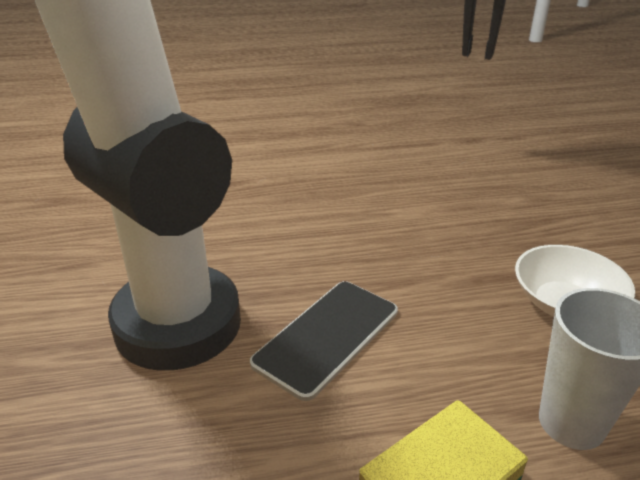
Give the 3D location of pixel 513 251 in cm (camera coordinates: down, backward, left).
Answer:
(1.3, -67.5, -21.9)

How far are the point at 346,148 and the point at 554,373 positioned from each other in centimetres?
52.5

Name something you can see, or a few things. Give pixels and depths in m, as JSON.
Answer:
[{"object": "phone", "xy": [323, 340], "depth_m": 0.547}]

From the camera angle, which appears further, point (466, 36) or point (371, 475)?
point (466, 36)

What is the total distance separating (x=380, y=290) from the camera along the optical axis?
618 mm

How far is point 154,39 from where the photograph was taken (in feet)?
1.313

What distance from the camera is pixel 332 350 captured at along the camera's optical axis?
0.537 metres

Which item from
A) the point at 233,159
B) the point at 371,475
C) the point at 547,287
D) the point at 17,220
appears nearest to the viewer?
the point at 371,475

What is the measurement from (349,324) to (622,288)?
27.1 cm

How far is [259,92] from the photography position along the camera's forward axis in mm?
1074

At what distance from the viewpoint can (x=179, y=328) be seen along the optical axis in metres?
0.521

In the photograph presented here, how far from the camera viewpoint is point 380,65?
3.918 ft

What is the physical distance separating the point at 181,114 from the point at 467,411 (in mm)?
313

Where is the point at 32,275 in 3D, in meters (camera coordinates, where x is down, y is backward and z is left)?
(0.038, -0.639, 0.309)

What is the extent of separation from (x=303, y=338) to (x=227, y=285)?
3.54 inches

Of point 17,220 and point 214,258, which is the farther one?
point 17,220

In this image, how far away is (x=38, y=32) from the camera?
4.539ft

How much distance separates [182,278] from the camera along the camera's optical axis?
0.502 m
